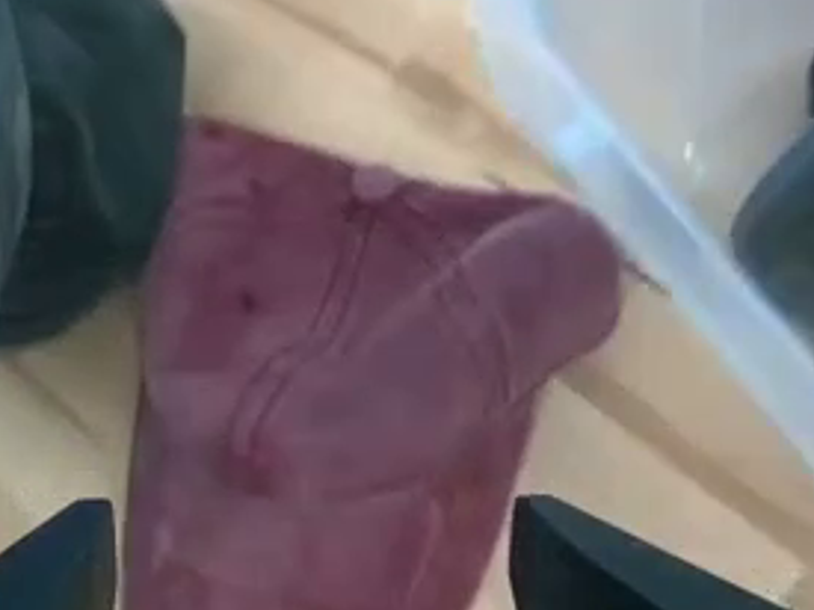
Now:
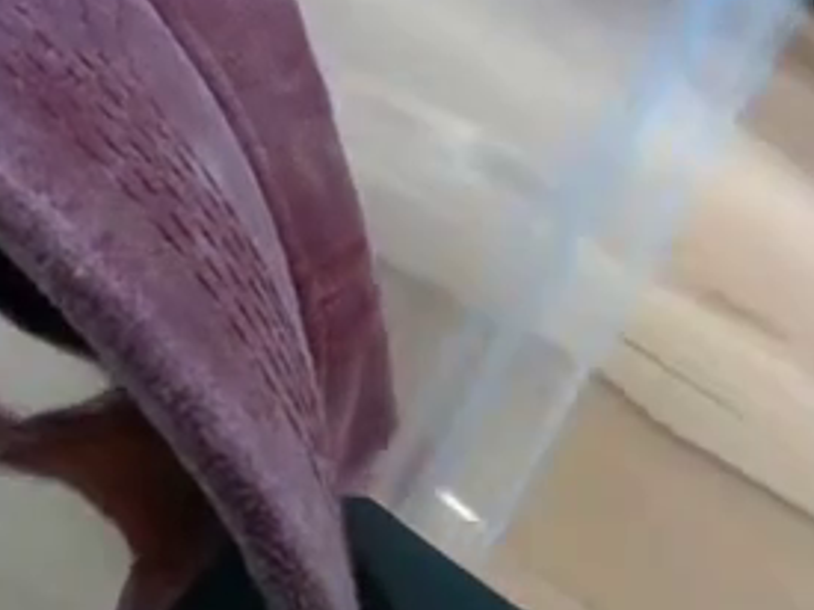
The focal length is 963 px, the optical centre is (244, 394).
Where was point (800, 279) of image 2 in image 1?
out of view
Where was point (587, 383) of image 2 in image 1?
out of view
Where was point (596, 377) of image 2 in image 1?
out of view
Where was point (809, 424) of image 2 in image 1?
out of view
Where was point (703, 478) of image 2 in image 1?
out of view
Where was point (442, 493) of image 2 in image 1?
out of view
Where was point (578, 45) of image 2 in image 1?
out of view
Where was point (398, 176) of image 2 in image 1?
out of view
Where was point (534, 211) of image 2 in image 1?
out of view
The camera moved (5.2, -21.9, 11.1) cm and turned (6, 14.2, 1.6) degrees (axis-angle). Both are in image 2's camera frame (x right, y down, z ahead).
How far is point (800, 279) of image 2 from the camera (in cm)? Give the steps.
In image 1: out of view, so can't triangulate
Estimated depth: about 27.0 cm
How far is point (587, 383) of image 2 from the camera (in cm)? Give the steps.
In image 1: out of view, so can't triangulate
Estimated depth: about 27.5 cm
